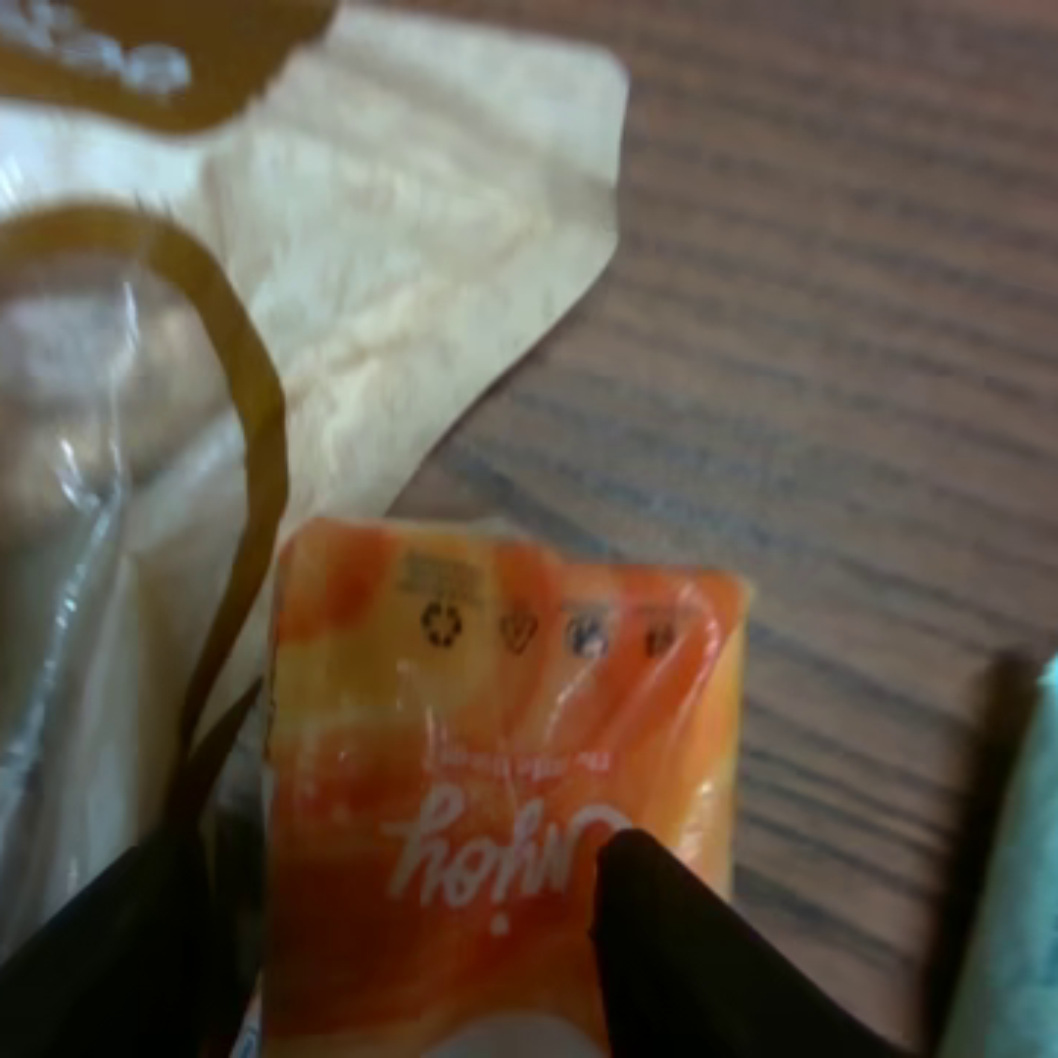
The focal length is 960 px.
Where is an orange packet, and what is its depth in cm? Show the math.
Pixel: (509, 680)
Edges: (273, 787), (734, 815)
Span in the image = sqrt((734 - 273)^2 + (815 - 787)^2) = 462 px
True span ≈ 4.8 cm
Distance from the camera = focal length * true span / span in the image = 960 * 4.8 / 462 = 10.0 cm
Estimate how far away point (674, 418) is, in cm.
13.4
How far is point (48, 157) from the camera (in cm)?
9.4
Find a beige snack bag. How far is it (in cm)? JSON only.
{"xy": [201, 180], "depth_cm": 9.4}
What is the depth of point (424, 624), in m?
0.091
